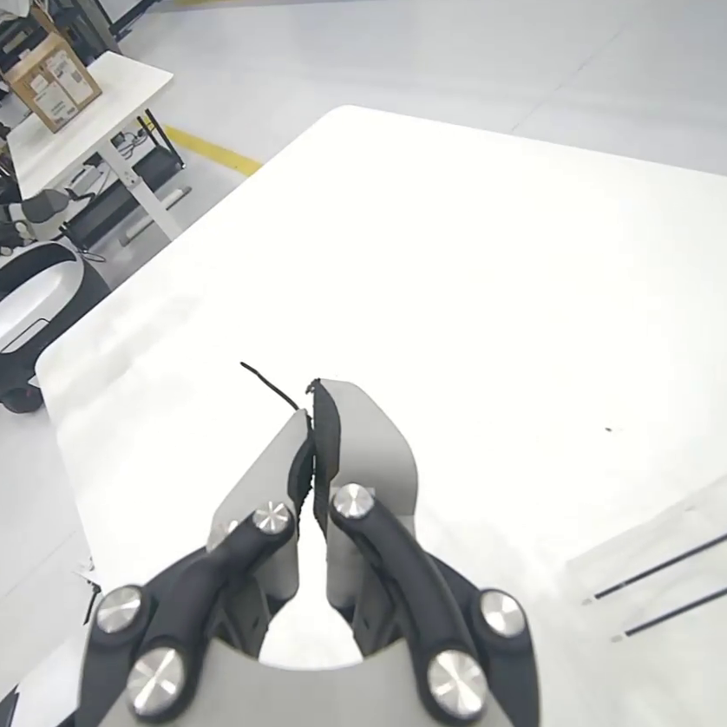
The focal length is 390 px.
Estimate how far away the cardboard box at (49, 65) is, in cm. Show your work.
True size ~ 22.7 cm
Endpoints: (15, 93), (70, 48)
Apparent size = sqrt((70 - 15)**2 + (93 - 48)**2) = 71 px
Distance = focal length * true size / apparent size = 390 * 22.7 / 71 = 124.7 cm
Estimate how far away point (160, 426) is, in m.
0.392
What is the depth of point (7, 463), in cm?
161.4
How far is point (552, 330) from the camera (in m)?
0.290
